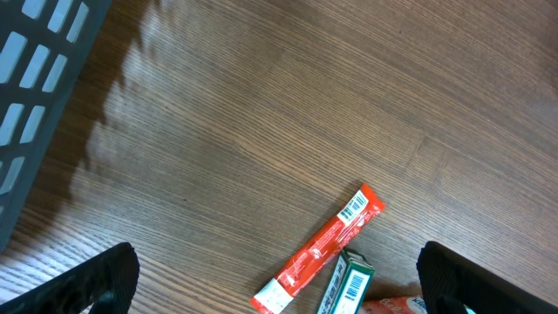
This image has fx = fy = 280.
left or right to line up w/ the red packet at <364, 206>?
right
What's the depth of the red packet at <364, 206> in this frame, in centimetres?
27.1 cm
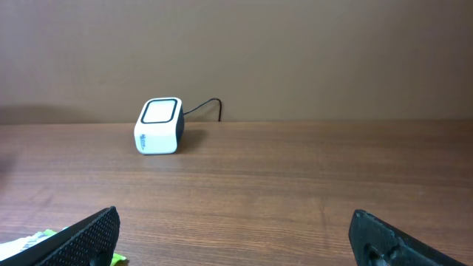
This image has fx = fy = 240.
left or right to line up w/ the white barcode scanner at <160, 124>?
left
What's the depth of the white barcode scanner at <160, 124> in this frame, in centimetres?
49.2 cm
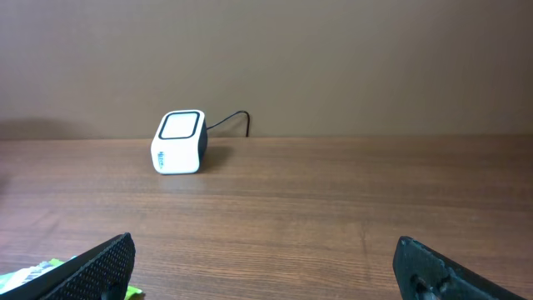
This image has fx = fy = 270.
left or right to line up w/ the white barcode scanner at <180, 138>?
left
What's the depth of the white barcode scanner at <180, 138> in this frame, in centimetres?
49.5 cm
